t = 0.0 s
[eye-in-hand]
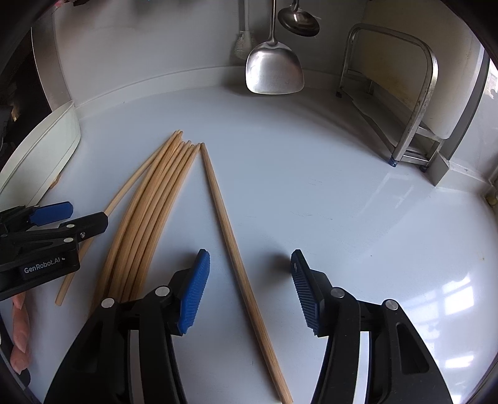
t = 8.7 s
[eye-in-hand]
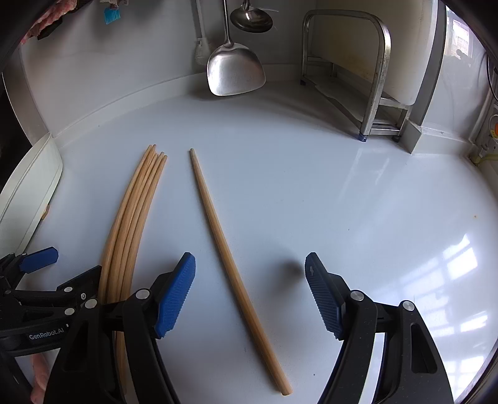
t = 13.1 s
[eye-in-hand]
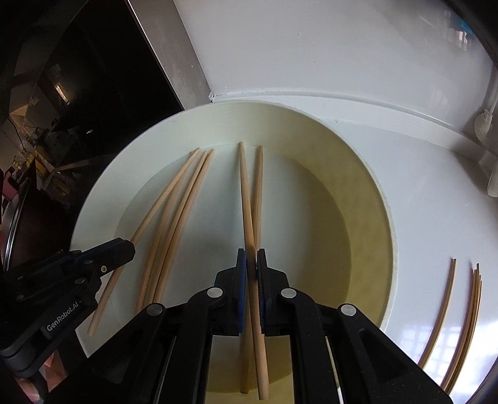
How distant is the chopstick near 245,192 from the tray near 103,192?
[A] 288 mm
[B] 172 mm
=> B
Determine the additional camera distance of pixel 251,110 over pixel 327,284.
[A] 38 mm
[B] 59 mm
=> A
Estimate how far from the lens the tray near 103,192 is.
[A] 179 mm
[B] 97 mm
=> A
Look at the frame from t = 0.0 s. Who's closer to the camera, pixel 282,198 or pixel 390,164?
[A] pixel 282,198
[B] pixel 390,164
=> A
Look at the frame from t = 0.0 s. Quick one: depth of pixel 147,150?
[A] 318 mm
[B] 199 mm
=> B
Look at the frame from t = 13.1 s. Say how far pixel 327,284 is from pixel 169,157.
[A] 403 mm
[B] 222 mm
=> B
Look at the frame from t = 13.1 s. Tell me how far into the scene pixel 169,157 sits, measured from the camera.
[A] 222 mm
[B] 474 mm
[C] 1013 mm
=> A
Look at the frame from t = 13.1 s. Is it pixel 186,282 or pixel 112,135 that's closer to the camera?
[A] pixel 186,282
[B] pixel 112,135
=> A
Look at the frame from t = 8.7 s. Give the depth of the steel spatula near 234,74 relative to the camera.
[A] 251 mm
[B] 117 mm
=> A
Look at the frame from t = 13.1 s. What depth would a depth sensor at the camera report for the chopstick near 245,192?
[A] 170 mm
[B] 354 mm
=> A
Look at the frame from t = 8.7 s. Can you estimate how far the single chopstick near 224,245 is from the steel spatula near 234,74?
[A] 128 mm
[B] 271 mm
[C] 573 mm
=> B
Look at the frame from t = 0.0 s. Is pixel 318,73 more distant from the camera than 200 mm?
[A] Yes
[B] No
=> A
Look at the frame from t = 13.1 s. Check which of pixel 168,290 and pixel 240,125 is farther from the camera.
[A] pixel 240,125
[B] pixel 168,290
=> A
